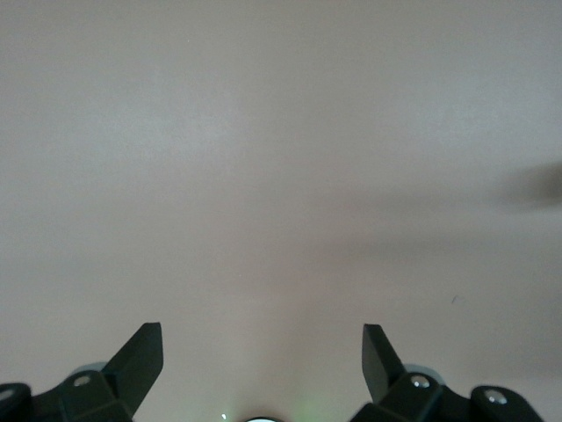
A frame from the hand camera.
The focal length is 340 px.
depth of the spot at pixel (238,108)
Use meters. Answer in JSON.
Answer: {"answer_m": 0.60}
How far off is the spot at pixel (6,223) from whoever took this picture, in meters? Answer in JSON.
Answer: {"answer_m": 0.63}
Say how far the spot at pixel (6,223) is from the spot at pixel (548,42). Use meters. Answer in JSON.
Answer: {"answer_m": 1.02}
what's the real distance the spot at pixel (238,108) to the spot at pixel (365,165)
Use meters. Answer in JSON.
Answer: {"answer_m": 0.25}
